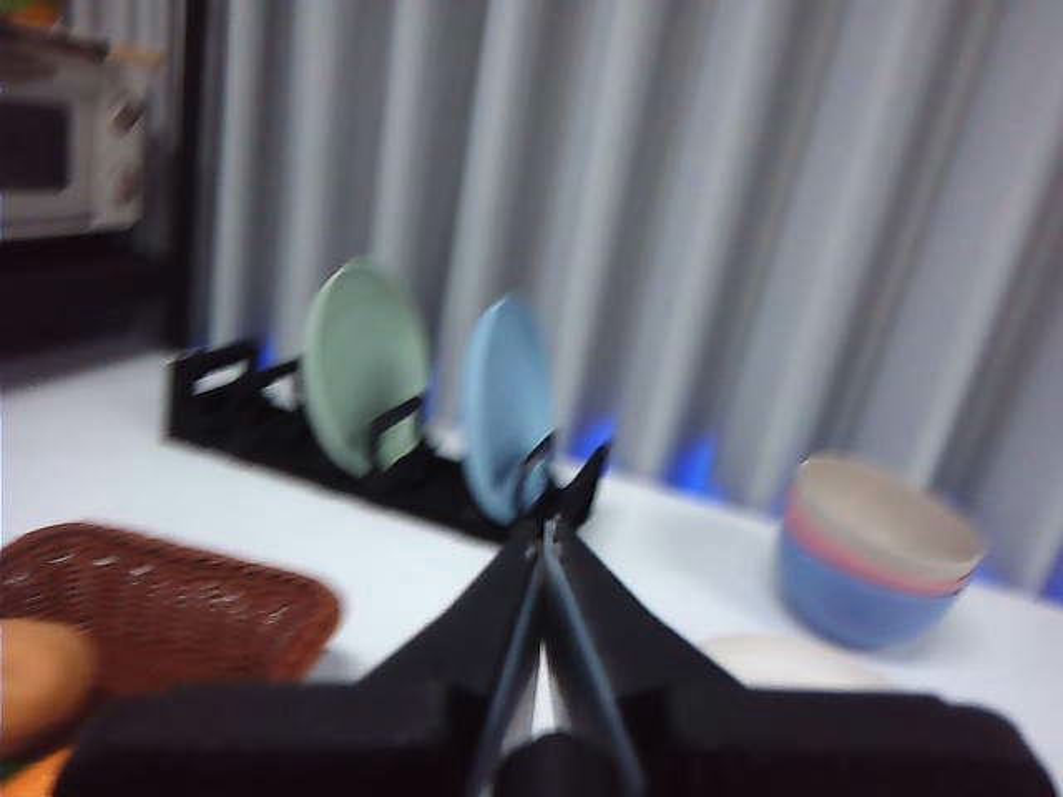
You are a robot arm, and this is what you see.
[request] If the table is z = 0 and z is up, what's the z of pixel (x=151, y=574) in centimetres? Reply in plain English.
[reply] Relative to the table, the height of pixel (x=151, y=574) is 5.0 cm.
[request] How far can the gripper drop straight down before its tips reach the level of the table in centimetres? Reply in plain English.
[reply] To bring its tips level with the table, the hand must descend 26.3 cm.
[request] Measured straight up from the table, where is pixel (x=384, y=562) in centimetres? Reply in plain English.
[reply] Pixel (x=384, y=562) is 0.0 cm above the table.
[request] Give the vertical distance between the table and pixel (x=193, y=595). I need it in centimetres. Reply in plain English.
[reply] Measured up from the table, pixel (x=193, y=595) is at 4.5 cm.
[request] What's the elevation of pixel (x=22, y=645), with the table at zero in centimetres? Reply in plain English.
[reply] Pixel (x=22, y=645) is 7.1 cm above the table.
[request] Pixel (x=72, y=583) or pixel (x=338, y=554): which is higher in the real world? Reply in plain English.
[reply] The one that's higher is pixel (x=72, y=583).
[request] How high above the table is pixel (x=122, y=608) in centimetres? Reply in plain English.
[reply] Measured up from the table, pixel (x=122, y=608) is at 2.9 cm.
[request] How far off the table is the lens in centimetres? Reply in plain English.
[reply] The camera is 32.9 cm above the table.
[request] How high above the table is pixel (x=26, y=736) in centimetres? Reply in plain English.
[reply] Pixel (x=26, y=736) is 4.6 cm above the table.
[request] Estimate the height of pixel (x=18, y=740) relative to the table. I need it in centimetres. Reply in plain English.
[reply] Measured up from the table, pixel (x=18, y=740) is at 4.6 cm.
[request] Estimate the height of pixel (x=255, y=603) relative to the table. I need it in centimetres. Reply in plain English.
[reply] Pixel (x=255, y=603) is 5.0 cm above the table.
